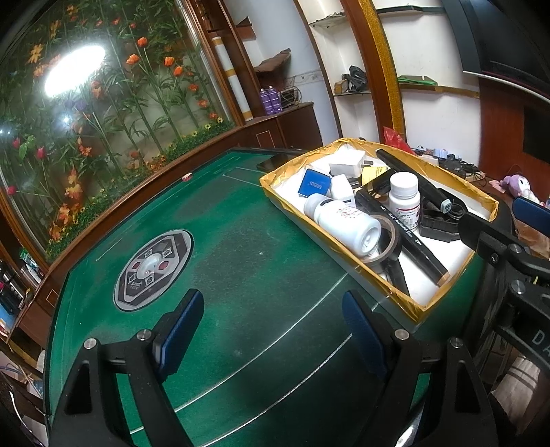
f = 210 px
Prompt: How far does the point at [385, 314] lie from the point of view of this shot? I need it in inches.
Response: 5.9 in

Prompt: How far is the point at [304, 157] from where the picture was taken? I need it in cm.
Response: 32.6 cm

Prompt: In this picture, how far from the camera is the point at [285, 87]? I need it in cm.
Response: 140.0 cm

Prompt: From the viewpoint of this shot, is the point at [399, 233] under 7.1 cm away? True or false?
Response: false

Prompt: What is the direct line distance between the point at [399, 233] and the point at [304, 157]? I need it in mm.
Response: 209 mm

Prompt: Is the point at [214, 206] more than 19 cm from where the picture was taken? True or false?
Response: true

